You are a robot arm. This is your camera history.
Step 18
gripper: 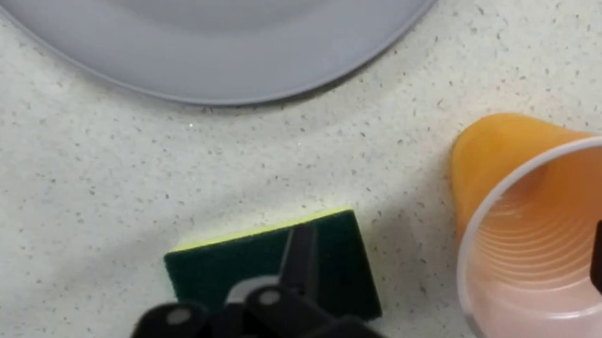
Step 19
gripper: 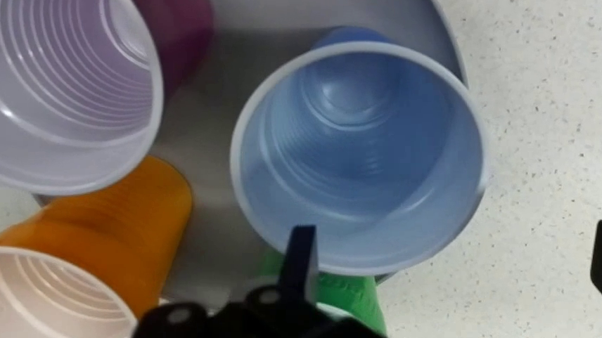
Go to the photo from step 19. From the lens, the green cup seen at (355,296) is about 25 cm away.
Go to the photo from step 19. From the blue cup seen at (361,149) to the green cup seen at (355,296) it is 8 cm.
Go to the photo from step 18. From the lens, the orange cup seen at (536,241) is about 24 cm away.
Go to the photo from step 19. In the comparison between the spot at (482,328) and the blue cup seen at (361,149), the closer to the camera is the blue cup seen at (361,149).
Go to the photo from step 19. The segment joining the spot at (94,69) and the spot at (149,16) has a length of 10 cm.
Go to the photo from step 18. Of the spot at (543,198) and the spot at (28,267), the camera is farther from the spot at (28,267).
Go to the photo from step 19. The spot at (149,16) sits 17 cm from the camera.
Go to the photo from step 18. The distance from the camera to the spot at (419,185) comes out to 28 cm.
